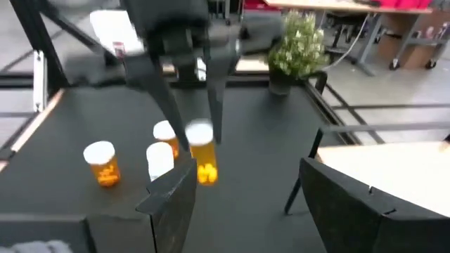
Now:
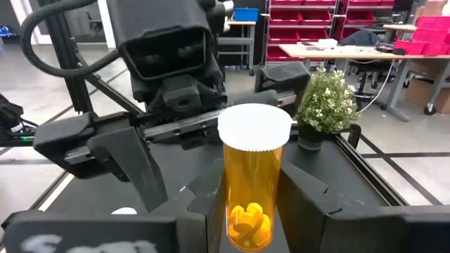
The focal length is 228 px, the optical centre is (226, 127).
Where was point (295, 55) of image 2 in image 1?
[273, 3]
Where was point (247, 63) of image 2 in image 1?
[223, 11]
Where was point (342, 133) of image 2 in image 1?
[309, 79]
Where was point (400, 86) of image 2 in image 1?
[371, 42]
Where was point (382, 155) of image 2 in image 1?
[347, 107]
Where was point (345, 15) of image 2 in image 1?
out of view
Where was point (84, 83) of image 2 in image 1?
[39, 17]
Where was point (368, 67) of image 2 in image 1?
[344, 21]
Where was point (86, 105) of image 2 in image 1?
[45, 42]
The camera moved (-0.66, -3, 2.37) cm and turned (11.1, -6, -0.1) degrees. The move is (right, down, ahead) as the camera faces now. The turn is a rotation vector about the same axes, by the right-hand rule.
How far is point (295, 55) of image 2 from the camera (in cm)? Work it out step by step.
Match in image 1: (273, 3)
Lens distortion: small
Corrected for the turn = (273, 3) rotated by (-11.1, 6, 0.1) degrees = (294, 53)
Parallax in y = 53 - 55 = -2 px, too small to triangulate
Estimated depth ~ 238.9 cm
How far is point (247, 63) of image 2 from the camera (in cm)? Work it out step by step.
Match in image 1: (223, 11)
Lens distortion: small
Corrected for the turn = (223, 11) rotated by (-11.1, 6, 0.1) degrees = (246, 62)
Parallax in x = 246 - 247 = -1 px, too small to triangulate
Estimated depth ~ 468.2 cm
